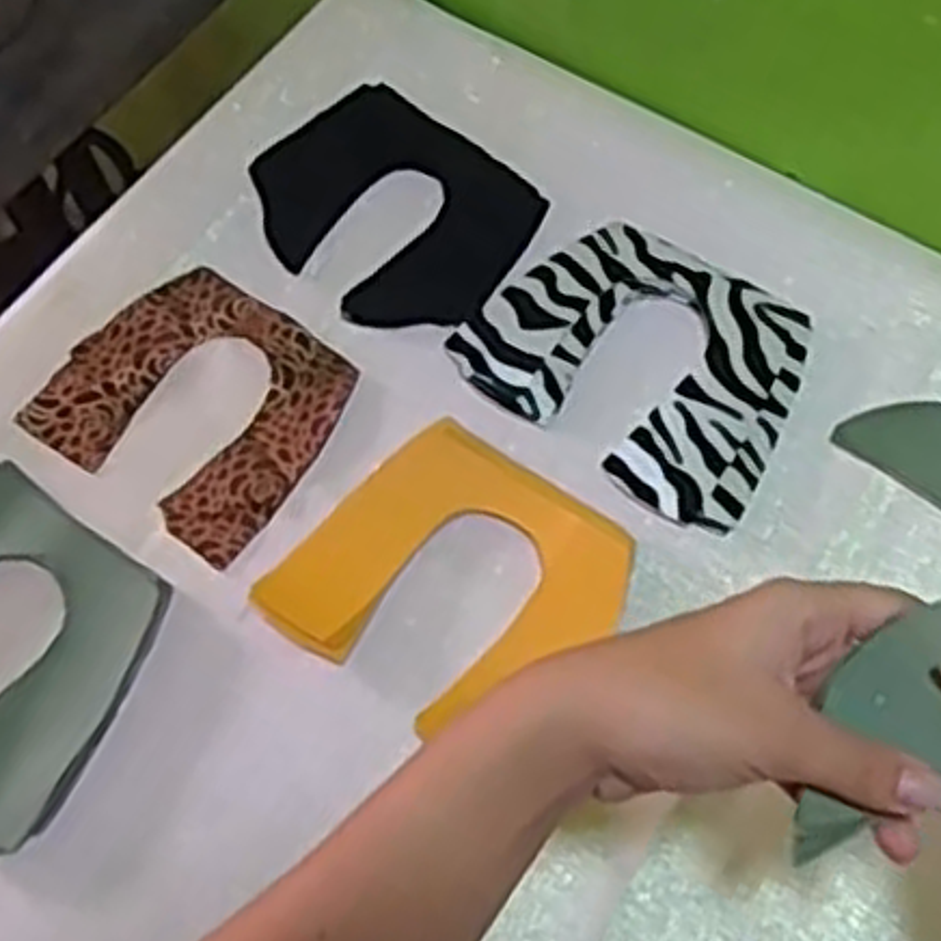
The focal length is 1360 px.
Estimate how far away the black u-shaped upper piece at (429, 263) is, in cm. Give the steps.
Edge pixels: (285, 135), (490, 297)
Real span ≈ 14.3 cm
Span in the image = √((490 - 285)² + (297 - 135)²) = 261 px
Distance from the camera = focal length × real span / span in the image = 1360 × 14.3 / 261 = 74.5 cm
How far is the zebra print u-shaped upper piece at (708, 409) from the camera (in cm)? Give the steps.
Edge pixels: (453, 331), (752, 502)
Real span ≈ 17.3 cm
Span in the image = √((752 - 453)² + (502 - 331)²) = 344 px
Distance from the camera = focal length × real span / span in the image = 1360 × 17.3 / 344 = 68.4 cm
